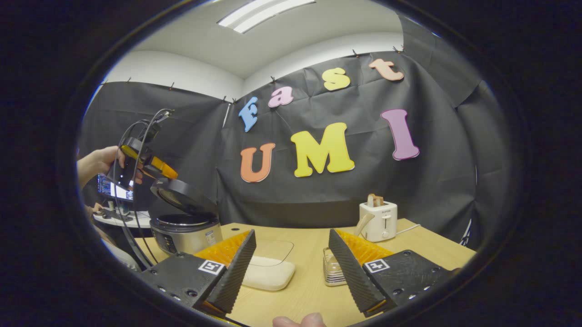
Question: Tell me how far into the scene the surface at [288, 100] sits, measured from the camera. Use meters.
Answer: 1.034 m

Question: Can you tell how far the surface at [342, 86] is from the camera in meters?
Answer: 0.800 m

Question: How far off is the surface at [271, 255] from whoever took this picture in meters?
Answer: 0.514 m

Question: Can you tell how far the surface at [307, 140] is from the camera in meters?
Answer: 0.907 m

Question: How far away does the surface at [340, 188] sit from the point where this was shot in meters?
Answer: 0.779 m

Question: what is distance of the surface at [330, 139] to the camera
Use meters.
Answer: 0.826 m

